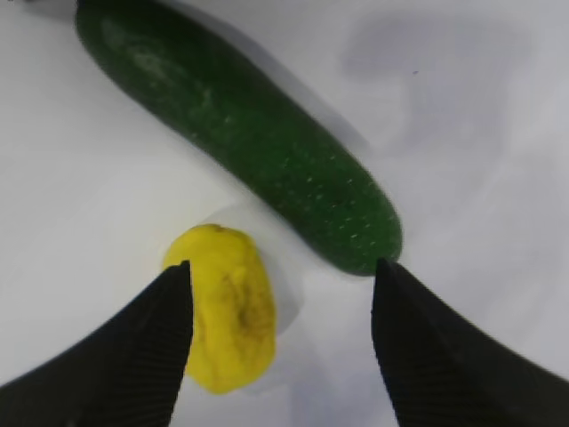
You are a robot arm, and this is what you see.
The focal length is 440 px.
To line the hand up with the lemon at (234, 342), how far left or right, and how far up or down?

Just 0.018m left and 0.048m down.

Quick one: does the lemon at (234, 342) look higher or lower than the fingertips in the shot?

In the shot, the lemon at (234, 342) appears lower than the fingertips.

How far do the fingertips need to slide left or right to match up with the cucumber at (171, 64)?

From here, 0.038m left.

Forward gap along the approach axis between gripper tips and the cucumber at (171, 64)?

Roughly 0.064m ahead of the tips.

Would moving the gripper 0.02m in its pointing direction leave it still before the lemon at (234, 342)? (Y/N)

Y

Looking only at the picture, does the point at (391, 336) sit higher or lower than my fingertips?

The point at (391, 336) is lower in the picture.

